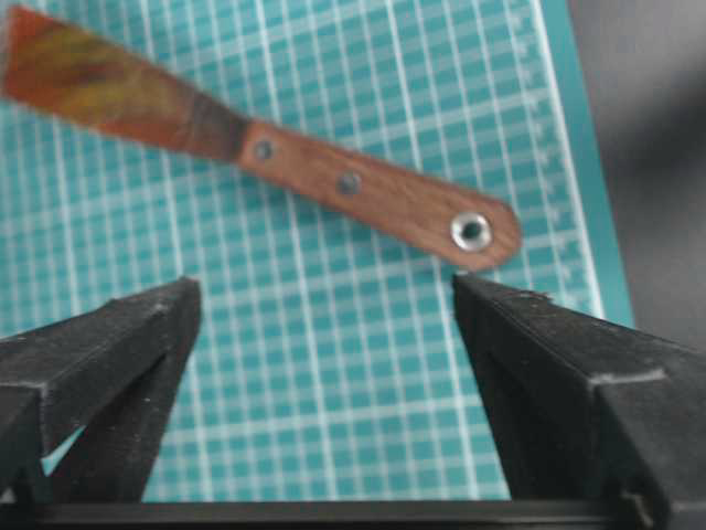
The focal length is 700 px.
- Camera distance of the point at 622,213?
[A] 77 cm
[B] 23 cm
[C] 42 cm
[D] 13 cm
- [B] 23 cm
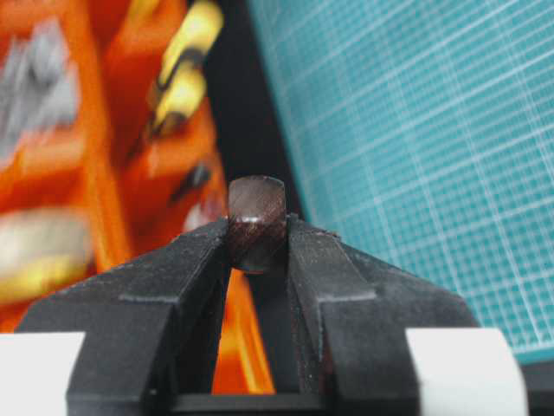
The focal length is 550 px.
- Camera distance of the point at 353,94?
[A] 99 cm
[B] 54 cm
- [B] 54 cm
